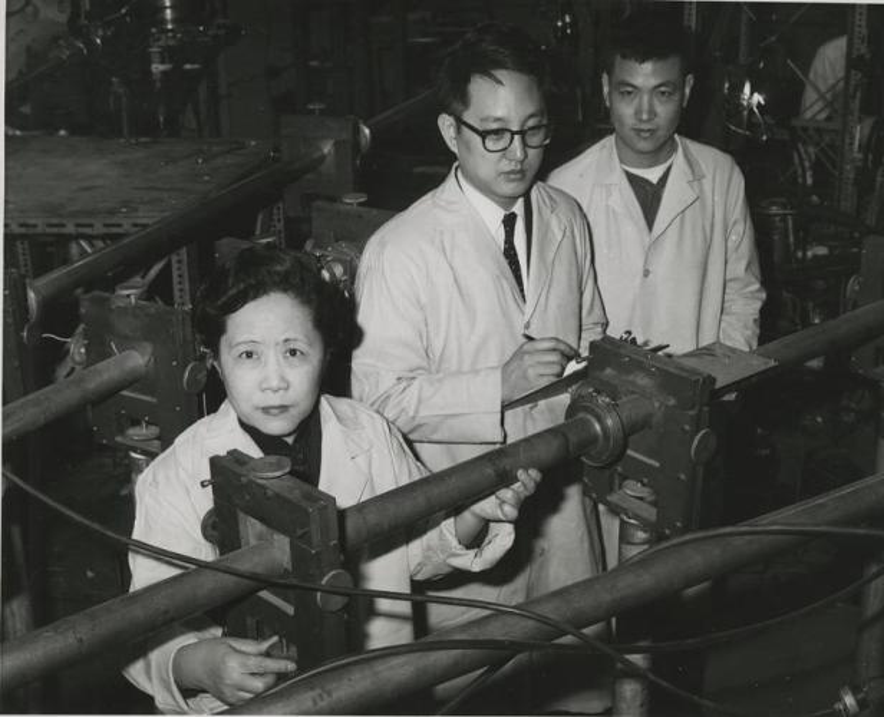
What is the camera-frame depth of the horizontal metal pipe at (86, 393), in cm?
194.8
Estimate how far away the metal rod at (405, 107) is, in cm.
408.0
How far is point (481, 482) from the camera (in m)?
1.343
